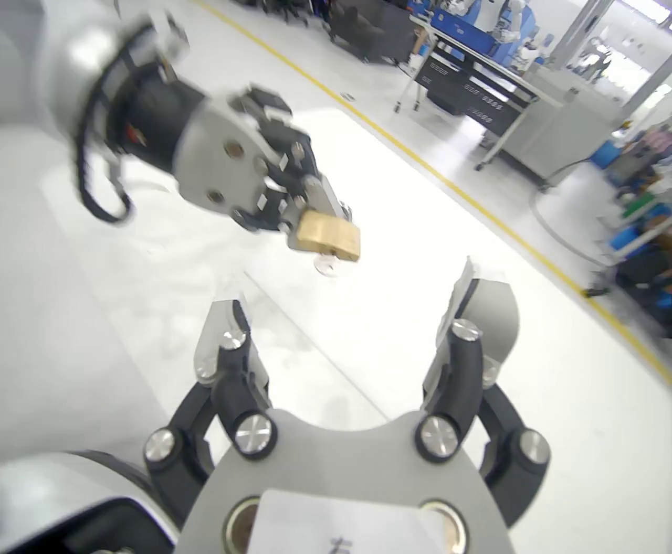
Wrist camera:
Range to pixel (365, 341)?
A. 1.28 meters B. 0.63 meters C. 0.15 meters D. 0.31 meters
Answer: D
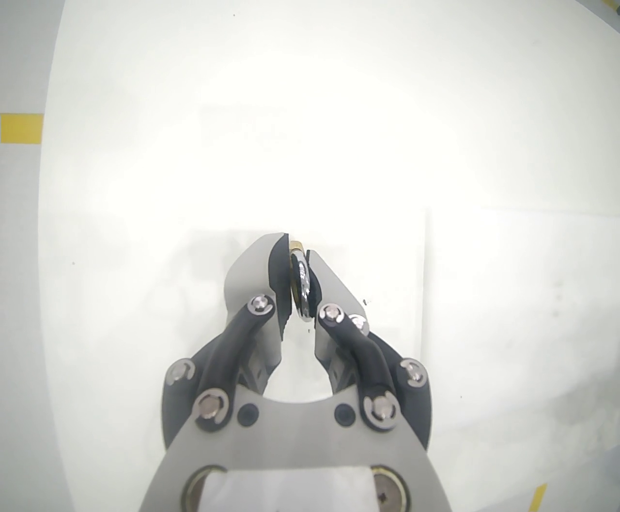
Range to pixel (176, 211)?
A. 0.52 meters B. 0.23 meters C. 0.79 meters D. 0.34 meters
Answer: A
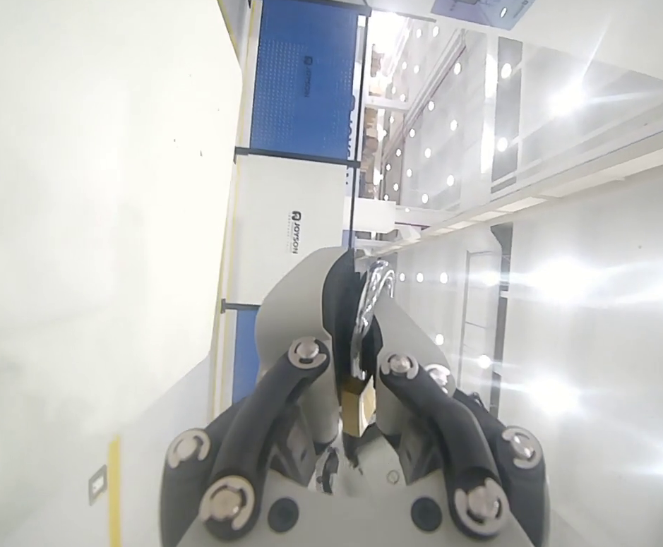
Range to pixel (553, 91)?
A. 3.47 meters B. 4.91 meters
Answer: B
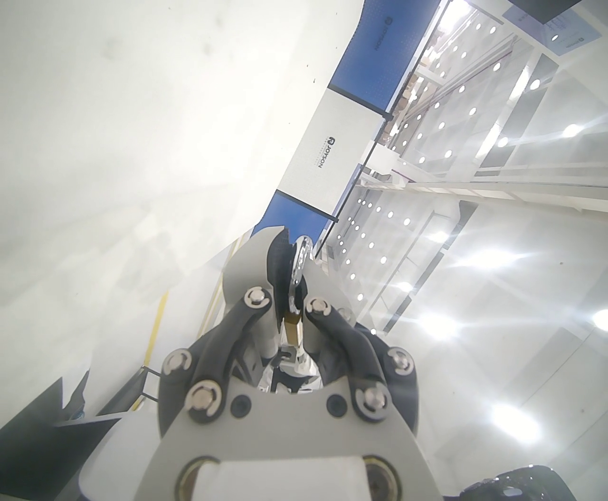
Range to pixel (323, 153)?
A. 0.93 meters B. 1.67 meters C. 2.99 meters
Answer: C
